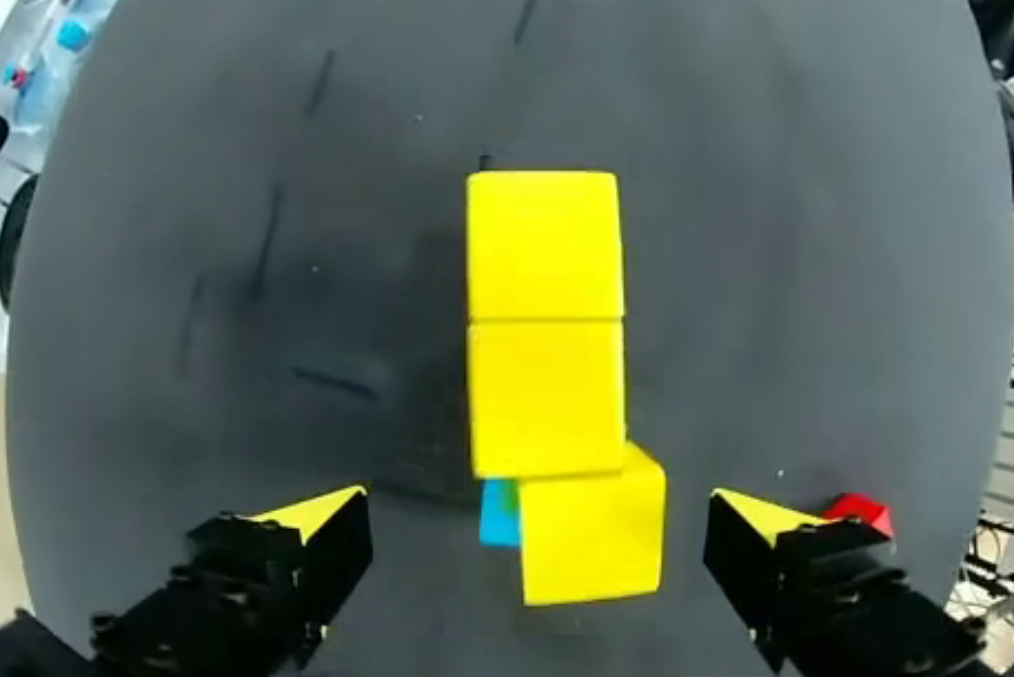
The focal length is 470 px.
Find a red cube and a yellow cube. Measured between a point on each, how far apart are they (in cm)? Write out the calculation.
Red cube: at (853, 504), depth ≈ 17.9 cm
Yellow cube: at (546, 380), depth ≈ 9.1 cm
Difference across the image ≈ 17.2 cm
Depth difference = 17.9 − 9.1 = 8.8 cm
Total distance = √(difference across the image² + depth difference²) = √(17.2² + 8.8²) = 19.3 cm
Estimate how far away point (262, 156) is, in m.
0.172
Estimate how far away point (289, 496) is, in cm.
17.0
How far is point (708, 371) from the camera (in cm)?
18.4
